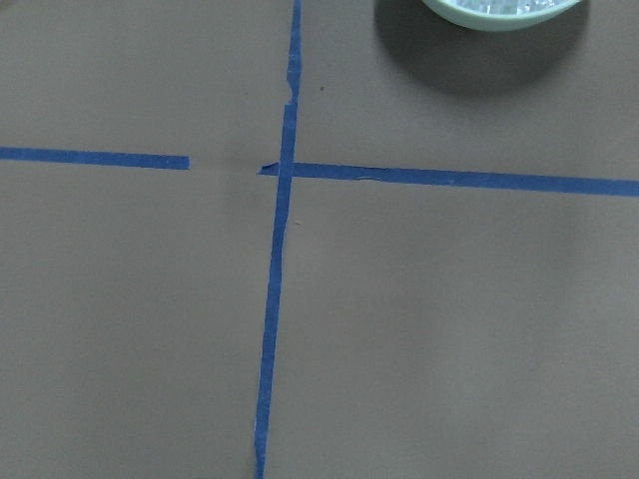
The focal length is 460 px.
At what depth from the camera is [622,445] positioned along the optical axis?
0.289 metres

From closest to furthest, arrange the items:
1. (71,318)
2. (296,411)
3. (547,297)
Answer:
1. (547,297)
2. (296,411)
3. (71,318)

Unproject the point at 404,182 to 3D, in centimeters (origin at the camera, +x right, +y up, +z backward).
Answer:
(5.7, 3.8, -31.2)

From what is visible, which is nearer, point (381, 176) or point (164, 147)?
point (381, 176)

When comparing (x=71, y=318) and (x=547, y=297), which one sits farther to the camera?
(x=71, y=318)

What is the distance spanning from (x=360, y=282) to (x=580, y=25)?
219mm

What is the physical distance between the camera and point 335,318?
0.318 metres

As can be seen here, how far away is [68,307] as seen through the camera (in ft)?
1.147

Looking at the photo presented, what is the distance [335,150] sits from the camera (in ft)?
1.048

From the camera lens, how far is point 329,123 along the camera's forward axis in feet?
1.051

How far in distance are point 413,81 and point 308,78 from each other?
73mm

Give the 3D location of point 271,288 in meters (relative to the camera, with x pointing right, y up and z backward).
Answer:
(-0.035, -0.036, -0.325)

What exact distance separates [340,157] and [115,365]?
8.90 inches

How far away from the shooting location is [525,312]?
0.980ft

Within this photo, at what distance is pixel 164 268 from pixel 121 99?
13.1cm

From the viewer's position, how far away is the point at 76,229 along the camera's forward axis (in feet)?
1.147

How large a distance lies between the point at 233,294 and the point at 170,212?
0.252 feet

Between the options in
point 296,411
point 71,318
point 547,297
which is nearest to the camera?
point 547,297

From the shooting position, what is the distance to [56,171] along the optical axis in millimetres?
353

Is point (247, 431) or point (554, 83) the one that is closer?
point (554, 83)

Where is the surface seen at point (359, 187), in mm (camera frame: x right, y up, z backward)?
(27, 35, -316)

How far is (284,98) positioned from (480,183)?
147 mm

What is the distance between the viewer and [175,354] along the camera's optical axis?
33.6cm
